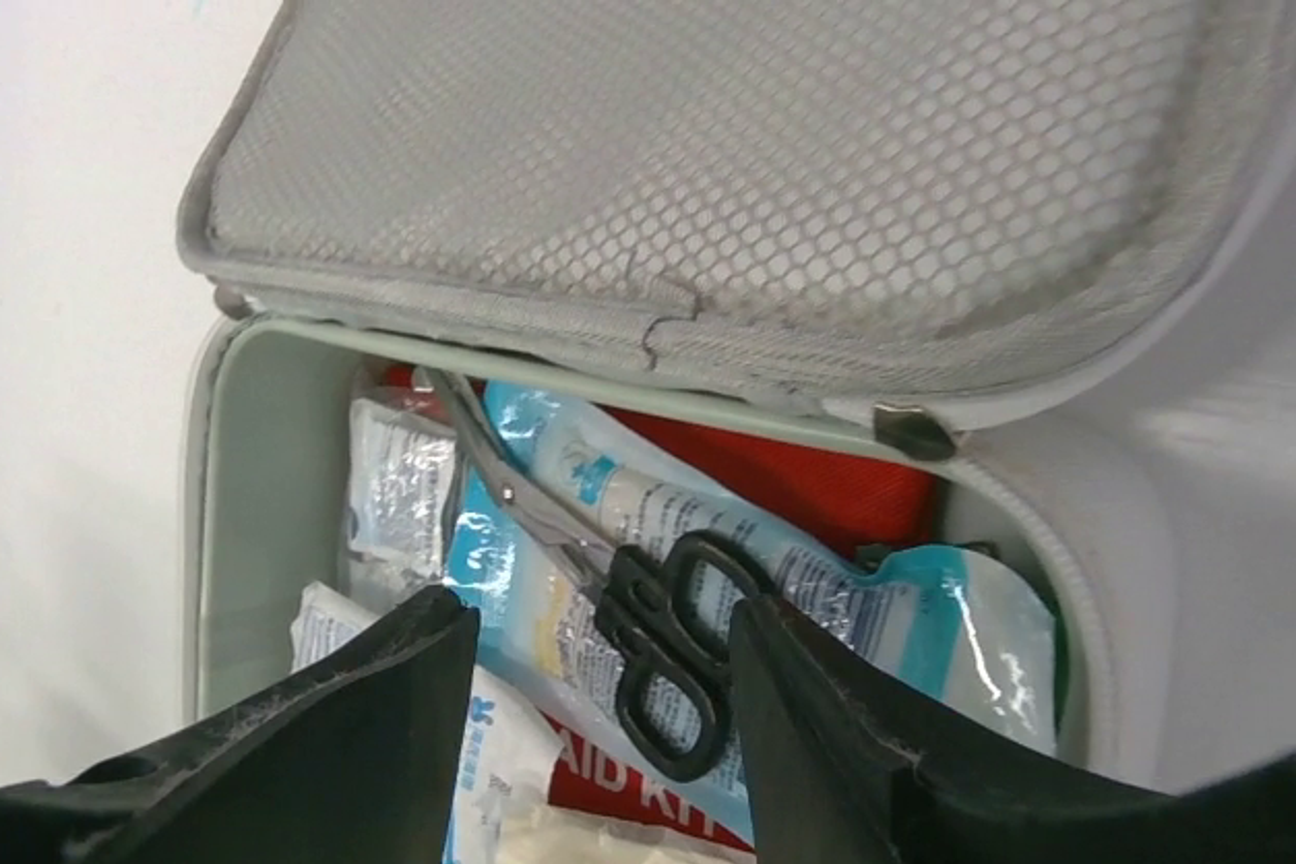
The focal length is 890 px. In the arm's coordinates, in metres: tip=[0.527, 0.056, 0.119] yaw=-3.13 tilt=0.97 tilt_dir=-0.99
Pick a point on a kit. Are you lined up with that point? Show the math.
Kit: pixel (825, 226)
Where the gripper would land if lowered vertically: (768, 555)
Offset right in the picture ≈ 0.033 m
Offset up in the picture ≈ 0.061 m
Picture right, in the arm's axes = (cos(yaw), sin(yaw)) = (cos(-3.13), sin(-3.13)) = (-1.000, -0.012)
Picture up, in the arm's axes = (-sin(yaw), cos(yaw)) = (0.012, -1.000)
Move = offset right * picture right + offset up * picture up = 0.033 * (-1.000, -0.012) + 0.061 * (0.012, -1.000) = (-0.032, -0.061) m
Goal = tip + move = (0.527, 0.056) + (-0.032, -0.061) = (0.495, -0.005) m
Length of the move = sqrt((-0.032)^2 + (-0.061)^2) = 0.069 m
Lined up (within 0.02 m)? 0.069 >= 0.02, so no
